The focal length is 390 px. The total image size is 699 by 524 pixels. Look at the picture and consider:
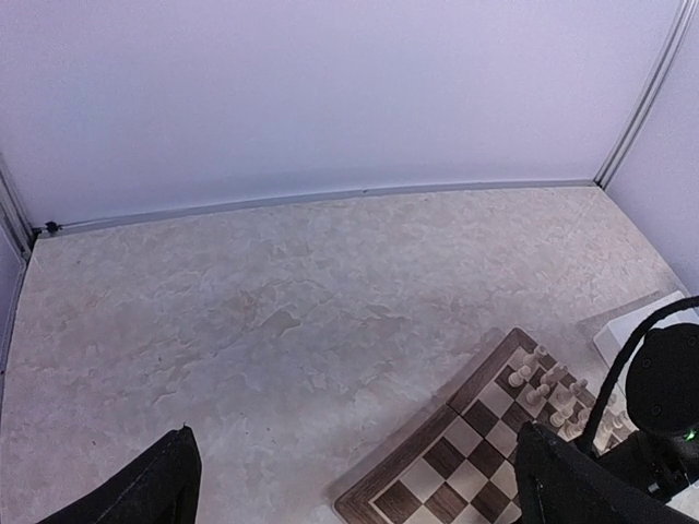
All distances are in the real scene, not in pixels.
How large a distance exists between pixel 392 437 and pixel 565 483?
29.6cm

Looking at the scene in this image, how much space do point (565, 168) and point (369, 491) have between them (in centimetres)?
77.8

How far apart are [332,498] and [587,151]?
2.759 ft

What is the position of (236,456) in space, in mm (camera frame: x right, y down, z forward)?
(-101, 172, 302)

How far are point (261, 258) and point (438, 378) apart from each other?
250 mm

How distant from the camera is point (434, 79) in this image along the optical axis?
500 mm

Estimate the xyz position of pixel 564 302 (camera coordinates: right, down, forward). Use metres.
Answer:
(0.306, 0.058, 0.494)

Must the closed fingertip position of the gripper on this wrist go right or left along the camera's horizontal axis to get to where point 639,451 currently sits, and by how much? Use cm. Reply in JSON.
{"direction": "right", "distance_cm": 17.6}

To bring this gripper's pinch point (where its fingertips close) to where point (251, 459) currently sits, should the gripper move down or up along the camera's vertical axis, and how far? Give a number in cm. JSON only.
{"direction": "down", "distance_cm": 12.2}

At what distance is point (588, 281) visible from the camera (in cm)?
53.8

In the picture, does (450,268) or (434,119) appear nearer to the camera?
(450,268)

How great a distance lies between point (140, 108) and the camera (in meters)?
0.392

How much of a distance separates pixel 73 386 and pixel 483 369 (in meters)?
0.423

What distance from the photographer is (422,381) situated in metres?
0.384

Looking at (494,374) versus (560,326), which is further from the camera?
(560,326)

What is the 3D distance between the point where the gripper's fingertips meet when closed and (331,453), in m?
0.256

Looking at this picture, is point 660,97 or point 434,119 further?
point 660,97

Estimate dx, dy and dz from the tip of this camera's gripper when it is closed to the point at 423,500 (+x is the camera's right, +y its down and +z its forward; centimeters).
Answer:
(5.9, 14.8, 18.2)

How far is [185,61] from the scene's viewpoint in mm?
372

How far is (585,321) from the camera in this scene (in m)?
0.476

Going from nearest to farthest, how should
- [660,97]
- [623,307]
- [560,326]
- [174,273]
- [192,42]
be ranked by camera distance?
[192,42] → [174,273] → [560,326] → [623,307] → [660,97]

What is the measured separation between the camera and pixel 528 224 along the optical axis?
608mm

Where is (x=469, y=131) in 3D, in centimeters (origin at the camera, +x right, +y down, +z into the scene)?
(19.7, -21.8, 59.8)

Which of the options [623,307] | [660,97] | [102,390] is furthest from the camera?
[660,97]

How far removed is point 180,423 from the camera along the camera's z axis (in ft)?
1.022

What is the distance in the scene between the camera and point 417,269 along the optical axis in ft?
1.620

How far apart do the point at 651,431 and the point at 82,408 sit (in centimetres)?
44.2
